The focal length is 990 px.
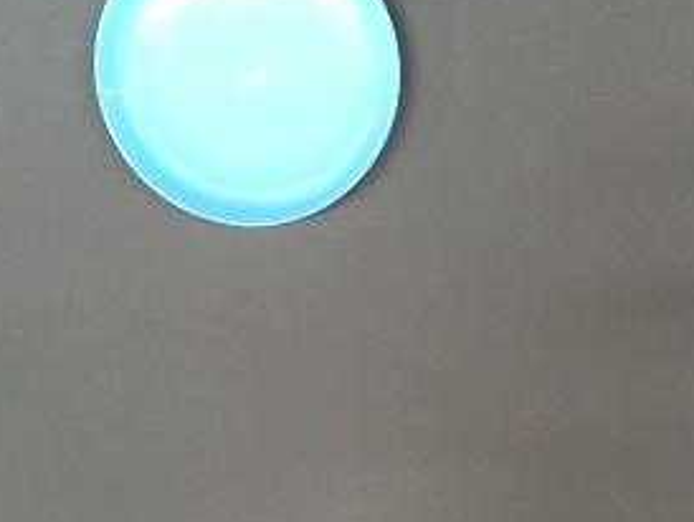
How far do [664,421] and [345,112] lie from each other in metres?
0.283

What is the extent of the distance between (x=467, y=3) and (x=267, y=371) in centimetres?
26.6

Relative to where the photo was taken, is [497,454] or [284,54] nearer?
[284,54]

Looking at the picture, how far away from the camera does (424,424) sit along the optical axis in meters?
0.643

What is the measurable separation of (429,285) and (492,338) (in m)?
0.053

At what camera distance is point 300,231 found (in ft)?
2.055

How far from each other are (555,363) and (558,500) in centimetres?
9.5

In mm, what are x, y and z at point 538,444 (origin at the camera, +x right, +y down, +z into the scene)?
(126, 120, 635)

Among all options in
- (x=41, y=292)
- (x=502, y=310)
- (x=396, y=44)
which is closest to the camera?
(x=396, y=44)

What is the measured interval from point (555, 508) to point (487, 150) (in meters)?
0.242

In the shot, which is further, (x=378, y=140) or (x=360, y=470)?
(x=360, y=470)

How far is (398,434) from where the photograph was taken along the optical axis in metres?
0.647

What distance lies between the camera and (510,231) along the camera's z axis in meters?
0.607

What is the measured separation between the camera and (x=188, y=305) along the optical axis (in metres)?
0.648

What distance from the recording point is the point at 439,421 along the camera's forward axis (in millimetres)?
641

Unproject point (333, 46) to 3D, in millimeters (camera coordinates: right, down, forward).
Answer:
(-7, -128, 591)

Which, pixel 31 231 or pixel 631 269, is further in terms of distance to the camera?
pixel 31 231

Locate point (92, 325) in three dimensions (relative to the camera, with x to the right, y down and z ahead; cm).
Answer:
(-16.5, 4.2, 66.0)

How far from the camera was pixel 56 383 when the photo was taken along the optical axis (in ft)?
2.209

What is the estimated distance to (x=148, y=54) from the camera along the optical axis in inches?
23.88

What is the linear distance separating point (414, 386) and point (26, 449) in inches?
10.59

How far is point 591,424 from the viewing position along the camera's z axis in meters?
0.626

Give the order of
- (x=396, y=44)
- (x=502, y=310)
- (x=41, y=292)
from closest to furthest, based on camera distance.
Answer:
(x=396, y=44), (x=502, y=310), (x=41, y=292)
